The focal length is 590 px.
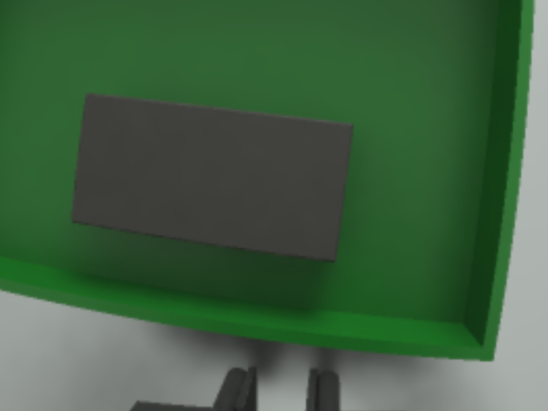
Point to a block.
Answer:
(211, 176)

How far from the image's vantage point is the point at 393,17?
139 millimetres

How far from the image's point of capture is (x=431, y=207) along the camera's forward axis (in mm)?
141

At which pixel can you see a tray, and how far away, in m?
[230, 29], 0.143 m

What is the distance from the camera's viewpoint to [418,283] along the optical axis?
0.14 metres

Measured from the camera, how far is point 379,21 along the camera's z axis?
5.47 inches

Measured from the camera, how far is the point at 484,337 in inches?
4.77

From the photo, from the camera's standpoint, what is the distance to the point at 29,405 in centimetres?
15.9
